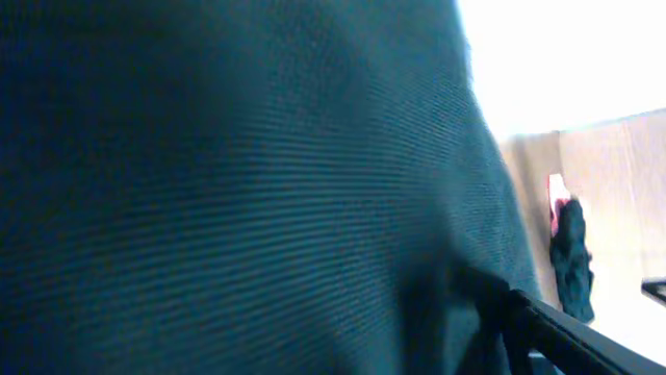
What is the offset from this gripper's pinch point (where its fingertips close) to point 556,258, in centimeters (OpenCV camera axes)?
(51.7, 13.1, 68.8)

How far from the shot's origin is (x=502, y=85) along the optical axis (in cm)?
68.4

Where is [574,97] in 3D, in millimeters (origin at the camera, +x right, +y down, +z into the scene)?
(681, -258, 952)

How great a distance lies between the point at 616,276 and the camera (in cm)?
102.1

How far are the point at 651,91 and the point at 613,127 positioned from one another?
0.146 meters

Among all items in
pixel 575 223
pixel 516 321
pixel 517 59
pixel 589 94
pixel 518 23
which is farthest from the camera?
pixel 589 94

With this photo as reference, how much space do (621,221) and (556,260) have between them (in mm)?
447

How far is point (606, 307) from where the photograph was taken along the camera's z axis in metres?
1.027

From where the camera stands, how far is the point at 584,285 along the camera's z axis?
81.7 cm

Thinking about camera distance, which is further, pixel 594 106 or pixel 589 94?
pixel 594 106

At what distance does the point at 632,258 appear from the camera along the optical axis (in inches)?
39.55

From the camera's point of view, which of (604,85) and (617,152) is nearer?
(604,85)

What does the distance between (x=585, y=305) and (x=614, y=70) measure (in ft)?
1.899

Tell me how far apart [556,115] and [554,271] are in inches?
21.77

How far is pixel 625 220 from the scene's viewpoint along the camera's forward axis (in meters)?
1.023

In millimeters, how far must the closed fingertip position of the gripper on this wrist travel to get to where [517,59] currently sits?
819

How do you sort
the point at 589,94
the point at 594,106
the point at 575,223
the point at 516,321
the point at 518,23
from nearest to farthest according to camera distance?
the point at 516,321, the point at 518,23, the point at 575,223, the point at 589,94, the point at 594,106

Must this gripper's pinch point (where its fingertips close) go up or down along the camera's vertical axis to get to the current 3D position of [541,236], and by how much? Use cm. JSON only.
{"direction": "down", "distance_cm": 7.6}

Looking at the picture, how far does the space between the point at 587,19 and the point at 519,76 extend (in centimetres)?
20.2

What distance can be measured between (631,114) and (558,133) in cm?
19.7

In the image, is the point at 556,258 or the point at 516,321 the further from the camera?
the point at 556,258

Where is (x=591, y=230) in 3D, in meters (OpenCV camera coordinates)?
(0.821, 0.136, 1.073)

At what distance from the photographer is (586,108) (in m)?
1.045

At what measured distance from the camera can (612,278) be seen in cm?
102.5

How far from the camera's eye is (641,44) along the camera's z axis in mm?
709

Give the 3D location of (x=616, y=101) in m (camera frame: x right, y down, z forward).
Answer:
(0.844, -0.260, 1.004)
